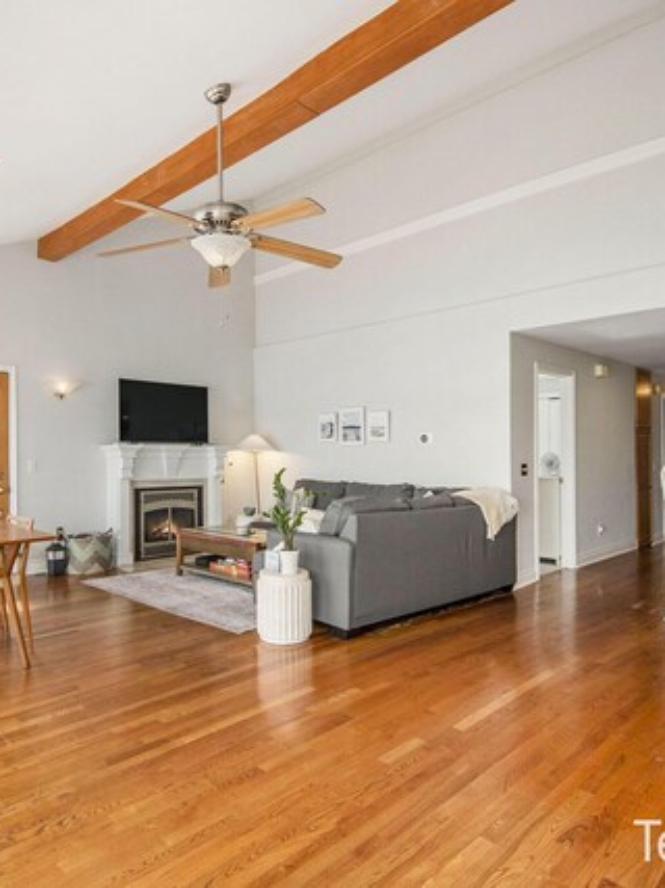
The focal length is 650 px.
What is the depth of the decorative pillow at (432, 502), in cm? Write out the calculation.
Opposite edges: (411, 503), (454, 500)
True size ≈ 33.6 cm
Size in the image = √((454 − 411)² + (503 − 500)²) = 43 px
Distance from the camera = focal length × true size / size in the image = 650 × 33.6 / 43 = 507.9 cm
